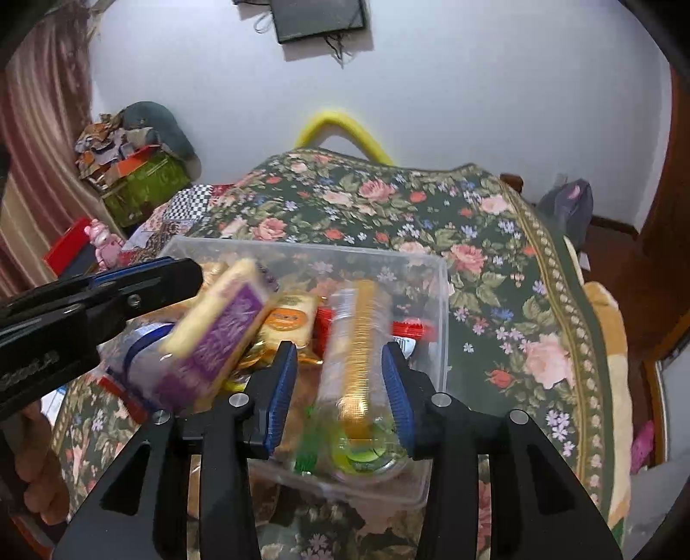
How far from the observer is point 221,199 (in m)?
0.480

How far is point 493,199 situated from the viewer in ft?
1.200

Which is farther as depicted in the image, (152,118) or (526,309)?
(152,118)

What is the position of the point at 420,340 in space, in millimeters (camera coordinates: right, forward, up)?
(64, 198, -42)

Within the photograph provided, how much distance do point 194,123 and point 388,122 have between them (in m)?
1.093

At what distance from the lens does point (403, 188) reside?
453 mm

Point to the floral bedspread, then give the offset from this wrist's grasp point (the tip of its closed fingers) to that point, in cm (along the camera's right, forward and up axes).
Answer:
[518,259], offset (21.9, 14.1, 7.0)

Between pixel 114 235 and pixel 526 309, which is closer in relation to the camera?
pixel 526 309

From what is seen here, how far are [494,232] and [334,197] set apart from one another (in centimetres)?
25.9

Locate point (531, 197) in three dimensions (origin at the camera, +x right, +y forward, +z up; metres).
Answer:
(1.093, 1.149, 0.502)

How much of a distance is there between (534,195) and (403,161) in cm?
78.5

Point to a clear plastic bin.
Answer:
[436,276]

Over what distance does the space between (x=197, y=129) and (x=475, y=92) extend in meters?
1.491

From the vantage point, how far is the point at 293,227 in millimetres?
352

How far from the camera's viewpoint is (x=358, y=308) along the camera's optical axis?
16.1 cm

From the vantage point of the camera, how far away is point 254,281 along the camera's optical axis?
0.179 meters

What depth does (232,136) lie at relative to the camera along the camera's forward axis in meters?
1.240

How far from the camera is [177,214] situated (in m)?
0.815

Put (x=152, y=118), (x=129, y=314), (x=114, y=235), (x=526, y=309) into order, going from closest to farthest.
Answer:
(x=129, y=314)
(x=526, y=309)
(x=114, y=235)
(x=152, y=118)
